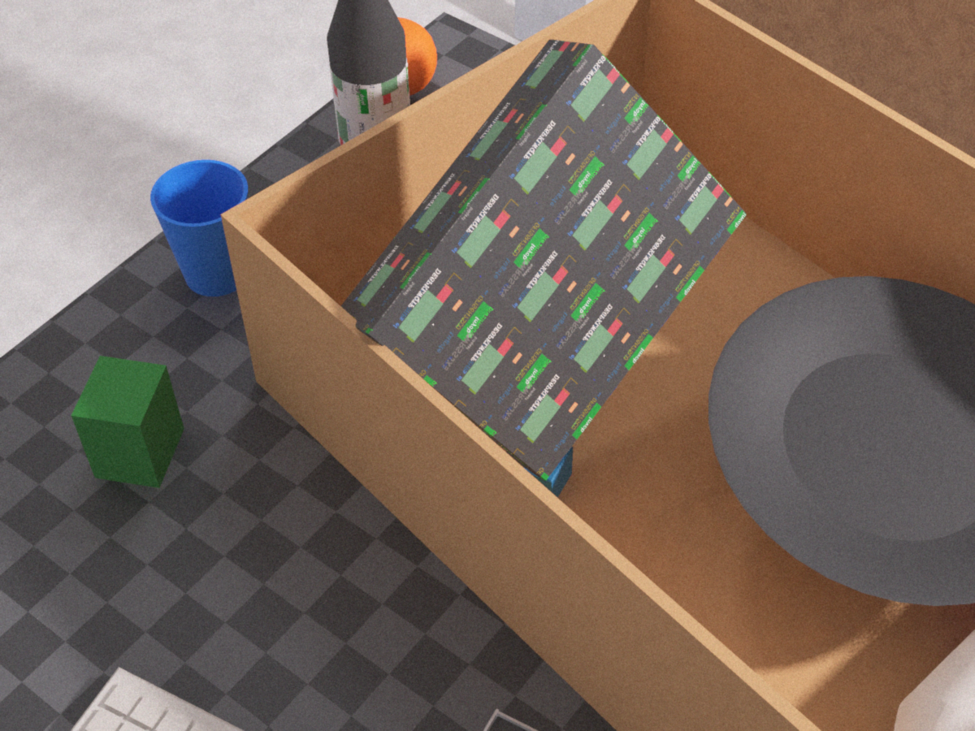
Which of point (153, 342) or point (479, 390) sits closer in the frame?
point (479, 390)

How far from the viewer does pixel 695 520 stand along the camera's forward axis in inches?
38.14

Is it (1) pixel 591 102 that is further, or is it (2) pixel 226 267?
(2) pixel 226 267

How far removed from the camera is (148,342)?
1.081 meters

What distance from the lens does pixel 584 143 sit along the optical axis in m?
0.881

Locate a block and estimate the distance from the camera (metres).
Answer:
(128, 421), 0.943 metres

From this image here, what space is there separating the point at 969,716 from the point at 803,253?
0.444 m

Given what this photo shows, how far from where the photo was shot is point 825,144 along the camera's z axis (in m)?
1.041

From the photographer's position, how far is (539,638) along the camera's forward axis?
89.1 cm

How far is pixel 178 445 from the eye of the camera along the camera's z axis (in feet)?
3.340

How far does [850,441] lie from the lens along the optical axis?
92.2 cm

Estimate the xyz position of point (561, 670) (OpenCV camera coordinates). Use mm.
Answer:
(46, 190, 892)

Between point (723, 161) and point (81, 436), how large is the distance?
0.536 metres

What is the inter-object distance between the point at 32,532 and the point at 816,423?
0.529 m

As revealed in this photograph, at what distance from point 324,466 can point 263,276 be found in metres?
0.154

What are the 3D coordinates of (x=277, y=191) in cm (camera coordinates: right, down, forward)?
(-13.7, -11.4, 93.8)

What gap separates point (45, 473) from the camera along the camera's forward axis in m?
1.004

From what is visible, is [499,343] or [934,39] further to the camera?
[934,39]
